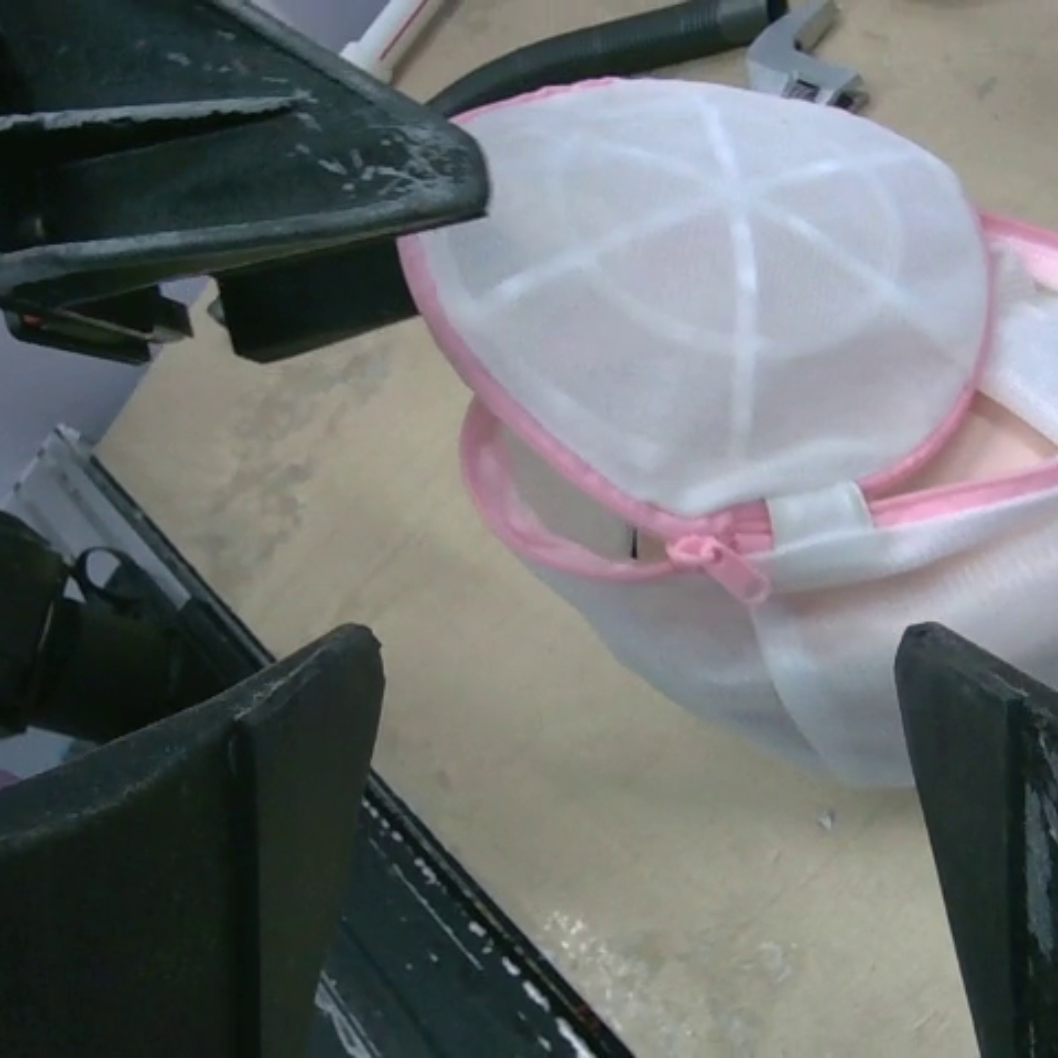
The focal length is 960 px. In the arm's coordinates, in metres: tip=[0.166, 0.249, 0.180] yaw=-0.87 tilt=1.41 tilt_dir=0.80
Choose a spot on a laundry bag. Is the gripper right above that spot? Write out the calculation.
Laundry bag: at (840, 419)
Where the gripper would land: (948, 832)
Offset right in the picture ≈ 0.017 m (measured in the arm's xy plane; from this camera angle, the point appears left of the landing spot)
Offset up in the picture ≈ 0.075 m
Picture right, in the arm's axes = (cos(yaw), sin(yaw)) = (cos(-0.87), sin(-0.87)) = (0.645, -0.764)
Picture up, in the arm's axes = (-sin(yaw), cos(yaw)) = (0.764, 0.645)
Move = offset right × picture right + offset up × picture up = 0.017 × (0.645, -0.764) + 0.075 × (0.764, 0.645) = (0.068, 0.035) m
Target = tip + move = (0.166, 0.249) + (0.068, 0.035) = (0.234, 0.284) m
Length of the move = √(0.068² + 0.035²) = 0.076 m
Lined up (within 0.02 m)? 0.076 ≥ 0.02, so no
